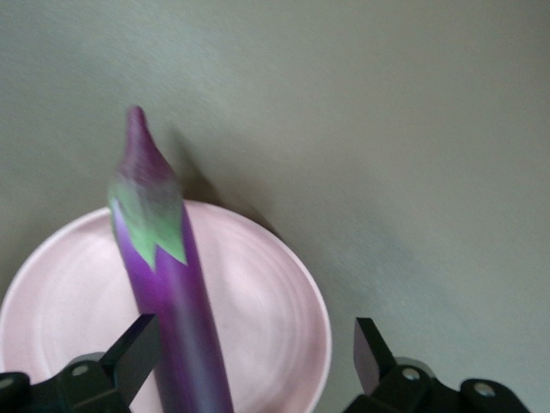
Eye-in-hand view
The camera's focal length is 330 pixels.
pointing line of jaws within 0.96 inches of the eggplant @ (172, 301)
no
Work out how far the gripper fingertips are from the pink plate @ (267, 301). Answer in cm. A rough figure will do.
6
